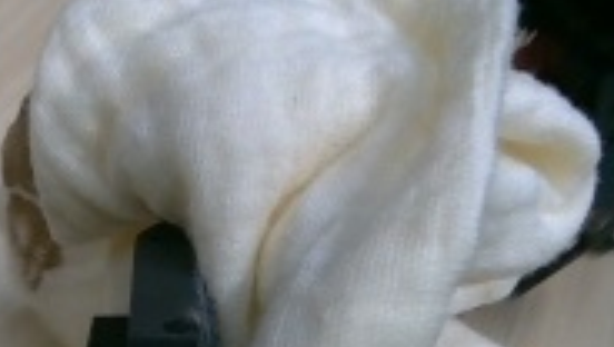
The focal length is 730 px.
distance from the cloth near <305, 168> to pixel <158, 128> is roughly 0.8 inches
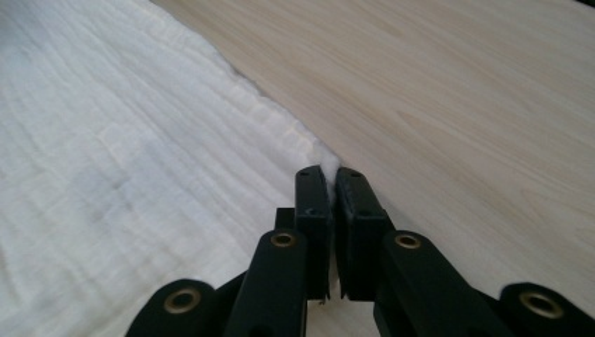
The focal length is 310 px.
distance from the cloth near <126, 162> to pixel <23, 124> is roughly 2.9 inches
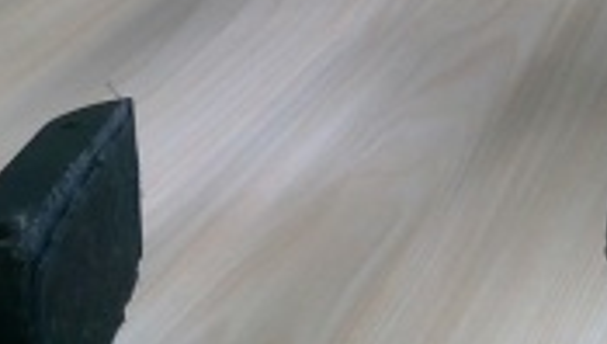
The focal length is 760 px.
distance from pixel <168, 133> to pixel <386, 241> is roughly 4.1 inches
